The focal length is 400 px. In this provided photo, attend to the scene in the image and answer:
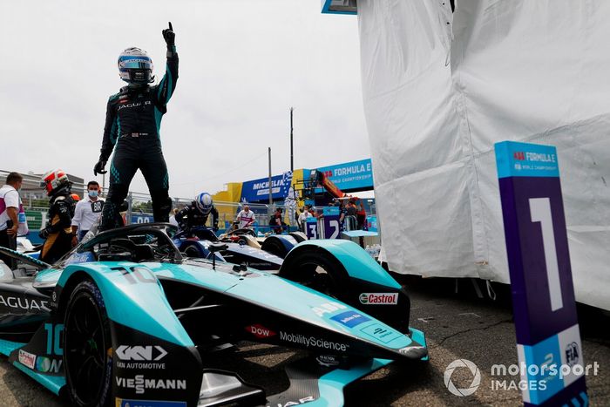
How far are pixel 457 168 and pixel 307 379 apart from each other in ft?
9.05

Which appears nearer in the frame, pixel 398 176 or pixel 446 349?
pixel 446 349

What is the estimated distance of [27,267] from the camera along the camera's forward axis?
3.75 metres

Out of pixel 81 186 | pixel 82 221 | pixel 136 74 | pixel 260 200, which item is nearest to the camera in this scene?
pixel 136 74

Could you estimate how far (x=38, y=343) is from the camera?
217 cm

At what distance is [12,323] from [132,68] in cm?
211

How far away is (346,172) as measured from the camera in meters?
27.3

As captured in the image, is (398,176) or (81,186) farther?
(81,186)

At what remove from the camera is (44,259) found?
181 inches

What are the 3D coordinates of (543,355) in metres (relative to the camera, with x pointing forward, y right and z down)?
(1.19, 0.71, 0.45)

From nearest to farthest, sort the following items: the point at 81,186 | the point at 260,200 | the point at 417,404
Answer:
the point at 417,404
the point at 81,186
the point at 260,200

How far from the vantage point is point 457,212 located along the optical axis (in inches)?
151

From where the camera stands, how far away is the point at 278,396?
1.63 m

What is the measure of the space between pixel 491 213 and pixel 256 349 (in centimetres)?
226

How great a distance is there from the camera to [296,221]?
1694 cm

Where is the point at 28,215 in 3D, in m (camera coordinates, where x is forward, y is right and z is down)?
(8.50, -5.90, 0.26)

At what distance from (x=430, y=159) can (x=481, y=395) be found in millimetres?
2743

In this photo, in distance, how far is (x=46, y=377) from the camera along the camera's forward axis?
2010 millimetres

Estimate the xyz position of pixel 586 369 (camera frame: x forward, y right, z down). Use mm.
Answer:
(2094, 1481, 875)

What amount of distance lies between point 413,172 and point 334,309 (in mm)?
2802

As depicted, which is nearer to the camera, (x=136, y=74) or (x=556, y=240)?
(x=556, y=240)

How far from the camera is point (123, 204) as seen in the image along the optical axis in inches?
136

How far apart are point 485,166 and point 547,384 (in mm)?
2596
